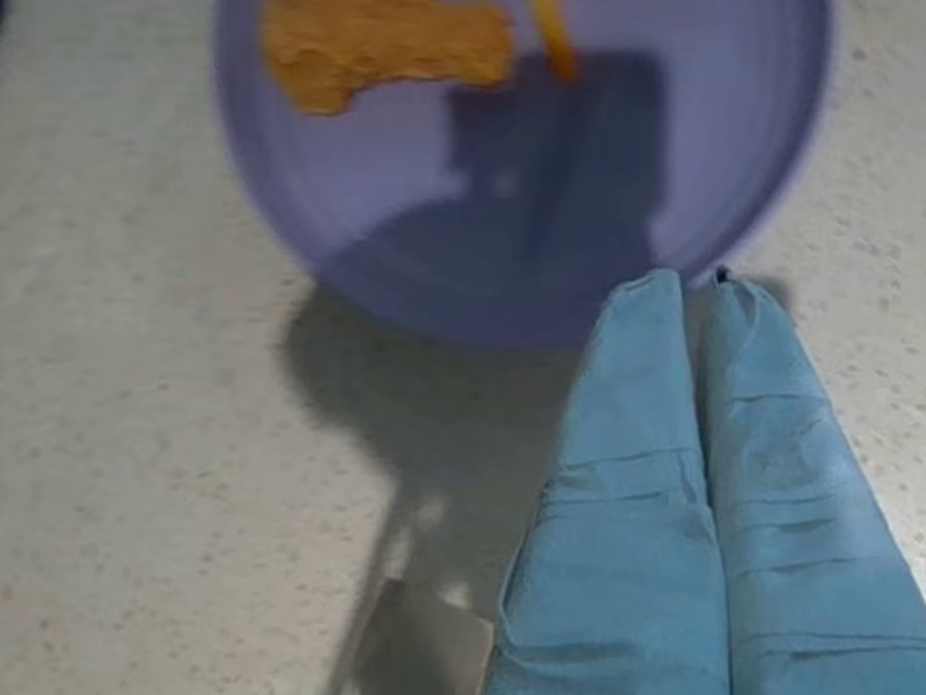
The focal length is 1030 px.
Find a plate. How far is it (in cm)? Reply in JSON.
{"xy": [471, 206], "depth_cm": 34.0}
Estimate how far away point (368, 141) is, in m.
0.34
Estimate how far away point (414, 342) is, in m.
0.34
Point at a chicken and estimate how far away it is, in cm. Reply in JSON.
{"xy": [358, 31], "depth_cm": 32.3}
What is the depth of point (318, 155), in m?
0.34
